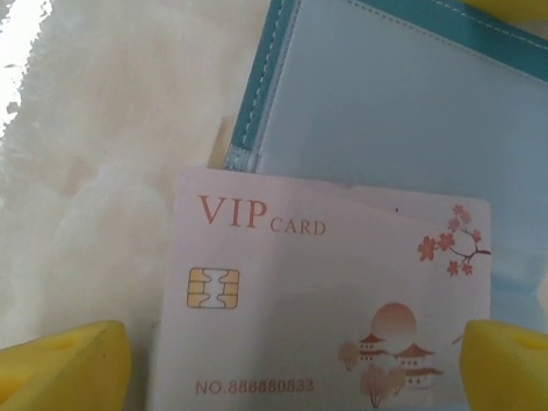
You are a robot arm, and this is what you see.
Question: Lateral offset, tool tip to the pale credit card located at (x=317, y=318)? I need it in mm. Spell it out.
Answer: five millimetres right

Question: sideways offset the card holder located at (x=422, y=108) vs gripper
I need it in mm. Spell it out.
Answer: thirty-five millimetres right

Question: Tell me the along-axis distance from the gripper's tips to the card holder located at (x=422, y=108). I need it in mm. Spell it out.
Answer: fifty-two millimetres

